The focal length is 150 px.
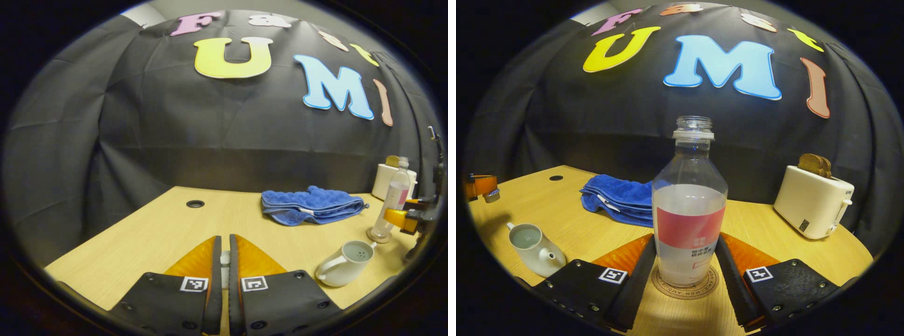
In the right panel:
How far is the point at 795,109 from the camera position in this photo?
1.090ft

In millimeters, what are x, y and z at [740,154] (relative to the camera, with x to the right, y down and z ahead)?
(167, -43, 394)

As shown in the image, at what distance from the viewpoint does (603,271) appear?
0.197 feet

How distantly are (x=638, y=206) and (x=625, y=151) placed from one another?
0.264m

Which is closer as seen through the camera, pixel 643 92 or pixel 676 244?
pixel 676 244

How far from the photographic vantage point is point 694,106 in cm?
39.1

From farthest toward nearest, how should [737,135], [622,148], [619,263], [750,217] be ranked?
[622,148], [737,135], [750,217], [619,263]

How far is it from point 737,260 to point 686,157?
0.092 metres

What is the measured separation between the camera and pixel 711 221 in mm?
91

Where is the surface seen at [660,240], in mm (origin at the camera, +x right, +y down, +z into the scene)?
(-15, 64, 103)

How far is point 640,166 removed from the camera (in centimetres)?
46.8

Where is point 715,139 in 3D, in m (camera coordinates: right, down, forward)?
(0.098, -0.087, 0.398)

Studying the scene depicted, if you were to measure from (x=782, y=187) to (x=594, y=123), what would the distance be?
2.201 feet

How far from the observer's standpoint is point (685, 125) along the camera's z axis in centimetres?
10.1

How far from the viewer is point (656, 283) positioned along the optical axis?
126 millimetres

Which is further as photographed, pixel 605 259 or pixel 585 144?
pixel 585 144

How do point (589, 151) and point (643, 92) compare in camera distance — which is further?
point (589, 151)

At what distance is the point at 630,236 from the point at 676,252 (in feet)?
0.519

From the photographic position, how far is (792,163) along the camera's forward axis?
366mm

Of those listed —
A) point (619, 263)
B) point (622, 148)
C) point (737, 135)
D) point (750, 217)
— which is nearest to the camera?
point (619, 263)

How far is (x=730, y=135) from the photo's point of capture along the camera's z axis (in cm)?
38.8

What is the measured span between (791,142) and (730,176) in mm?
230

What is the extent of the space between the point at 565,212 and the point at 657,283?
0.264m
